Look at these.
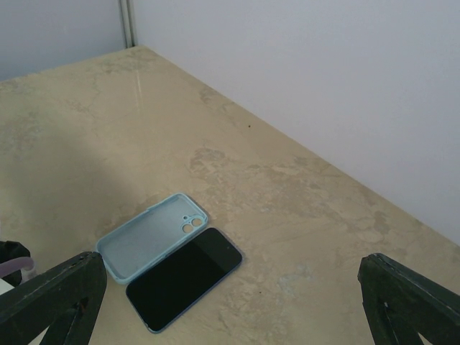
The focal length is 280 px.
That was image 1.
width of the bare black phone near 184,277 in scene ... 7 cm.
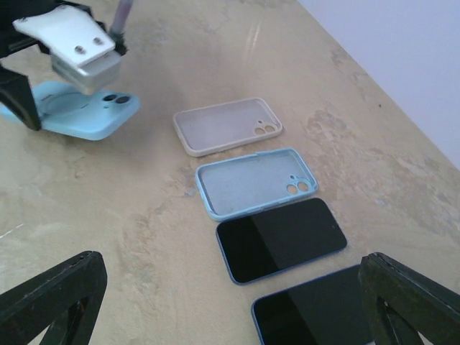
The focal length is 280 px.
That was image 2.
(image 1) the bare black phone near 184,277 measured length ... 14 cm.
